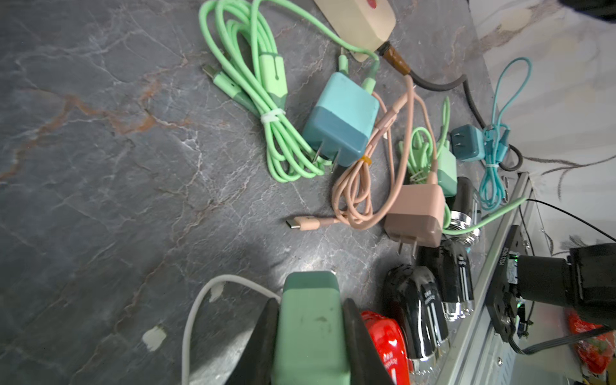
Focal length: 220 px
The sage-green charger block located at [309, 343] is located 2.2 centimeters from the end effector's fingertips.
